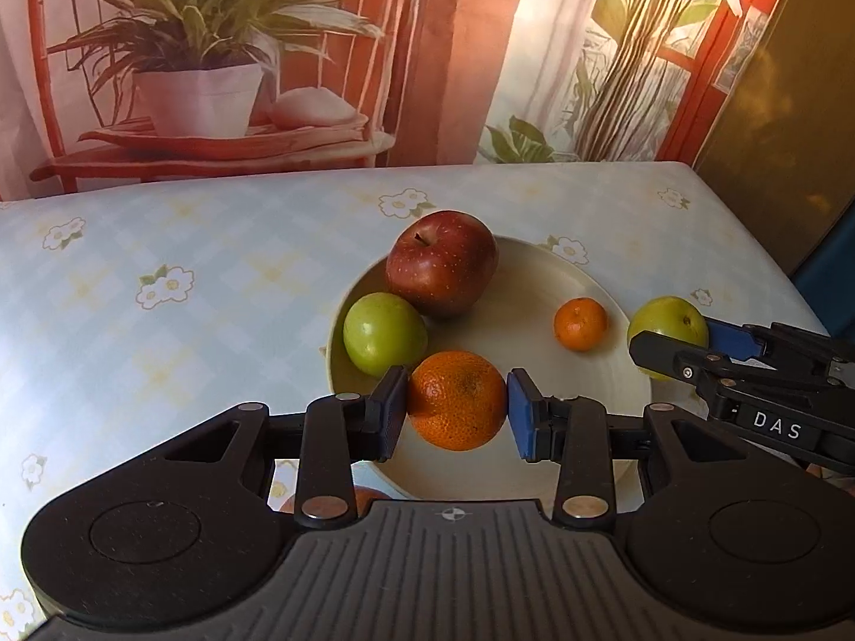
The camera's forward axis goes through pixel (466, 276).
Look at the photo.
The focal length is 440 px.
> What is the camera-relative position of the small mandarin, in centimeters, with the axes x right, y down, z forward?
(8.0, 3.3, 26.8)
